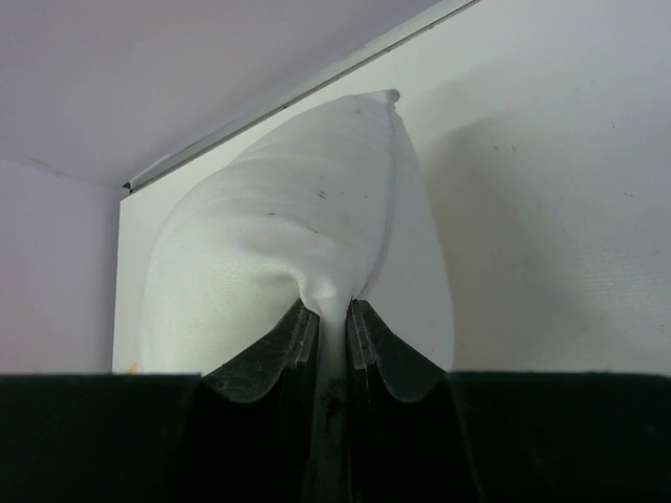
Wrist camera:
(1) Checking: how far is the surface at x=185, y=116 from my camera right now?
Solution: 68.7 cm
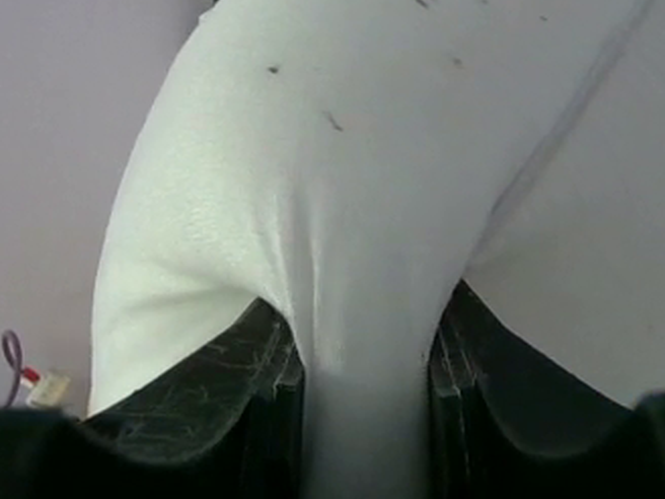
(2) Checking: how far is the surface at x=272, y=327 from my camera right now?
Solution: 10.1 cm
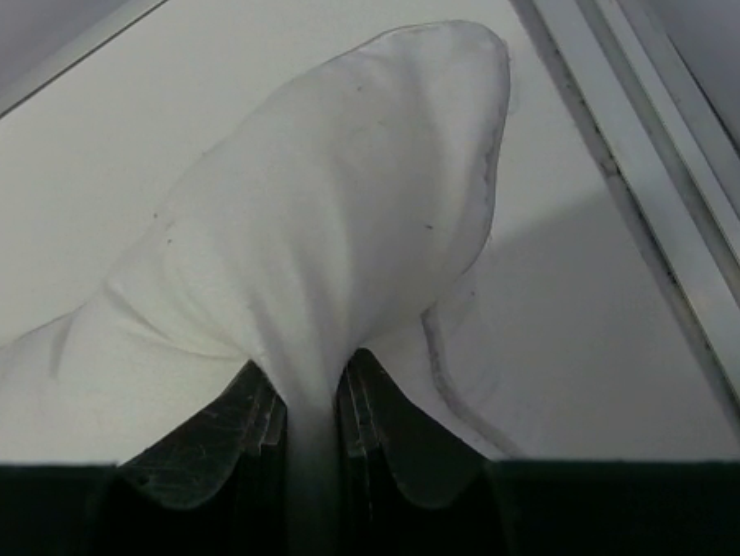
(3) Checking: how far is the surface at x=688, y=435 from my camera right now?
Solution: 32.8 cm
